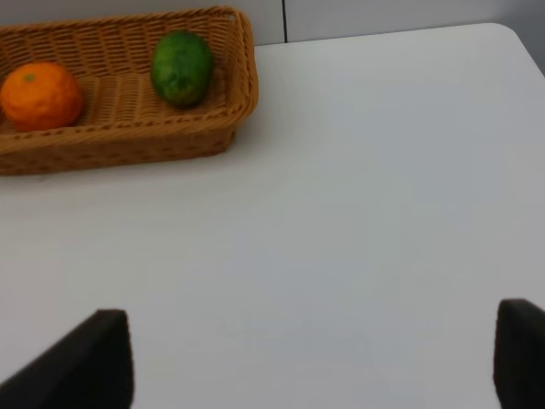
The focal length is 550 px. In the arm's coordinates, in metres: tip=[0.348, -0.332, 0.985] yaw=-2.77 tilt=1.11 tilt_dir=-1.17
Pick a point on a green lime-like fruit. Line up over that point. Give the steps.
Green lime-like fruit: at (181, 67)
Spot straight below the gripper: below the picture
Gap right in the picture ≈ -0.114 m
Gap up in the picture ≈ 0.347 m
Picture right, in the arm's axes = (cos(yaw), sin(yaw)) = (cos(-2.77), sin(-2.77)) = (-0.932, -0.363)
Picture up, in the arm's axes = (-sin(yaw), cos(yaw)) = (0.363, -0.932)
Move = gap right * picture right + gap up * picture up = -0.114 * (-0.932, -0.363) + 0.347 * (0.363, -0.932) = (0.232, -0.282) m
Target = tip + move = (0.348, -0.332) + (0.232, -0.282) = (0.580, -0.614) m
Distance to move = sqrt(0.232^2 + (-0.282)^2) = 0.365 m
Lined up to begin with (within 0.02 m)? 0.365 >= 0.02, so no
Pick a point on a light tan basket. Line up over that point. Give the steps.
Light tan basket: at (121, 146)
Spot straight below the gripper: below the picture
Gap right in the picture ≈ -0.164 m
Gap up in the picture ≈ 0.283 m
Picture right, in the arm's axes = (cos(yaw), sin(yaw)) = (cos(-2.77), sin(-2.77)) = (-0.932, -0.363)
Picture up, in the arm's axes = (-sin(yaw), cos(yaw)) = (0.363, -0.932)
Move = gap right * picture right + gap up * picture up = -0.164 * (-0.932, -0.363) + 0.283 * (0.363, -0.932) = (0.256, -0.204) m
Target = tip + move = (0.348, -0.332) + (0.256, -0.204) = (0.604, -0.536) m
Distance to move = sqrt(0.256^2 + (-0.204)^2) = 0.327 m
Lined up to begin with (within 0.02 m)? 0.327 >= 0.02, so no
